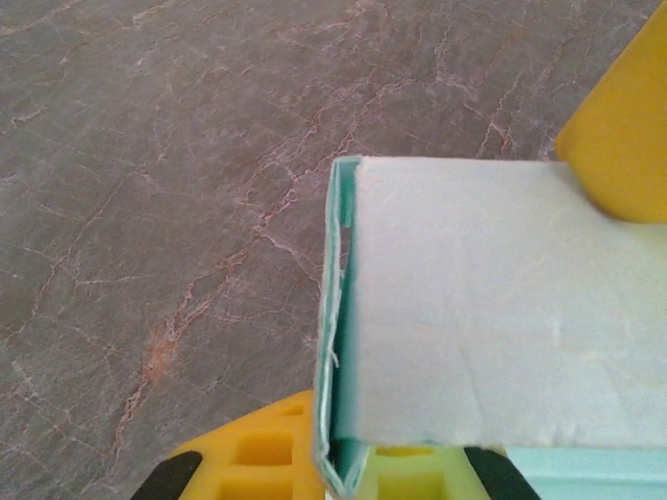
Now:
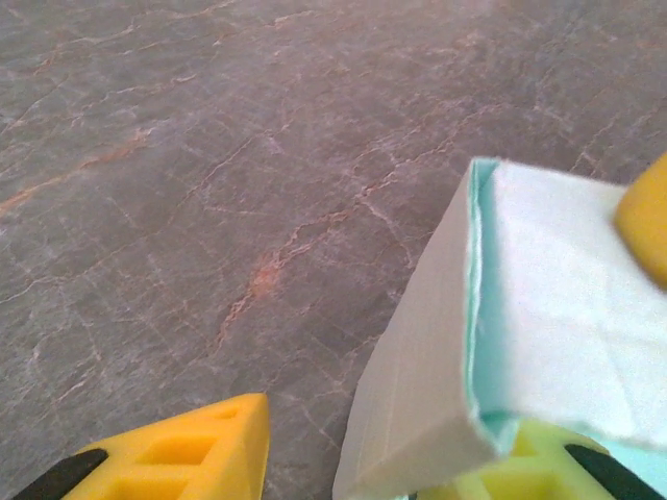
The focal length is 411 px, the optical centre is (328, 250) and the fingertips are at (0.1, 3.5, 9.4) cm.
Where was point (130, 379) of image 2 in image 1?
out of view
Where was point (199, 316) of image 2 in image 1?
[87, 425]
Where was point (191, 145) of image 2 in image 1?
[48, 204]
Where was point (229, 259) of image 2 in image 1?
[115, 343]
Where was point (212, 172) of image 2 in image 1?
[79, 234]
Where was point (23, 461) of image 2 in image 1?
out of view
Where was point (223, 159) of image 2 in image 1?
[91, 215]
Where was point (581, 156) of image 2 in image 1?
[489, 128]
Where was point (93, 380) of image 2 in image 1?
out of view
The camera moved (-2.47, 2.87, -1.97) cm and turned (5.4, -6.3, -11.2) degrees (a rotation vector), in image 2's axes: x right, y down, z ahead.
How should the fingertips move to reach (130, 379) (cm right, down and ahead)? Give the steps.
Same point in image 1: out of view, so can't triangulate
Estimated depth ≈ 13.5 cm
Right of the camera = (x − centre x) × depth ÷ focal length = (130 − 328) × 13.5 ÷ 411 = -6.5 cm
Down from the camera = (y − centre y) × depth ÷ focal length = (379 − 250) × 13.5 ÷ 411 = 4.2 cm
Offset = (right, down, depth) − fingertips = (-6.5, 4.2, 13.5) − (0.1, 3.5, 9.4) = (-6.6, 0.7, 4.1) cm
Would the fingertips close on that exact spot? no
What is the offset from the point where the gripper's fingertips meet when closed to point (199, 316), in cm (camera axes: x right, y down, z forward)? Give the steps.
Same point in image 1: (87, 425)
Lens distortion: small
With the camera's turn undone = (87, 425) rotated by (-5.4, 6.3, 11.2) degrees = (105, 414)
Parallax in y = 414 − 316 = 98 px
Pixels from centre = 414 − 250 = 164 px
Depth = (focal length × move down − pixels from centre × move ahead) ÷ parallax = (411 × 2.87 − 164 × (-1.97)) ÷ 98 = (1179.57 − (-323.08)) ÷ 98 = 1502.65 ÷ 98 = 15.3 cm
Right of the camera = (x − centre x) × depth ÷ focal length = (199 − 328) × 15.3 ÷ 411 = -4.8 cm
Down from the camera = (y − centre y) × depth ÷ focal length = (316 − 250) × 15.3 ÷ 411 = 2.5 cm
Offset = (right, down, depth) − fingertips = (-4.8, 2.5, 15.3) − (0.1, 3.5, 9.4) = (-4.9, -1.0, 5.9) cm
Would the fingertips close on that exact spot? no
